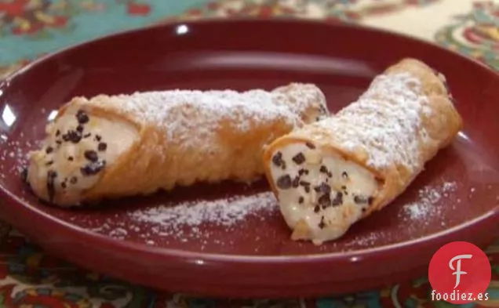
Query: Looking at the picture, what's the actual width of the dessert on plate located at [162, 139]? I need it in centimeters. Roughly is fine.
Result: 4 centimeters
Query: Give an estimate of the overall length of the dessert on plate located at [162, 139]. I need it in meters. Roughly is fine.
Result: 0.12 meters
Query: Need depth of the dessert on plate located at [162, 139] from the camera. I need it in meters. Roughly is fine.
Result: 0.56 meters
